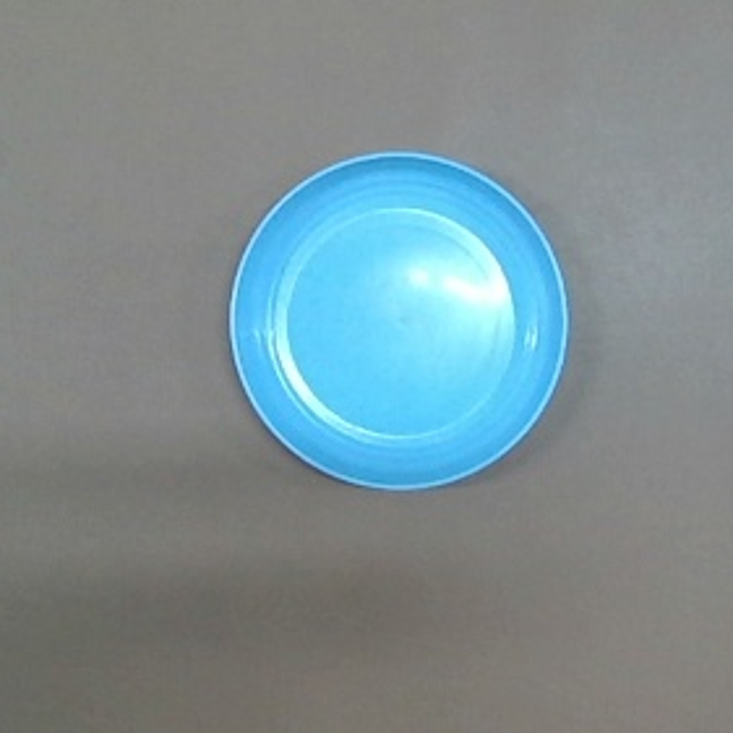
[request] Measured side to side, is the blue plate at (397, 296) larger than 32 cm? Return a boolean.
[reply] false
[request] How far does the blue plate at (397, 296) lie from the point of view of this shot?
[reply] about 0.611 m
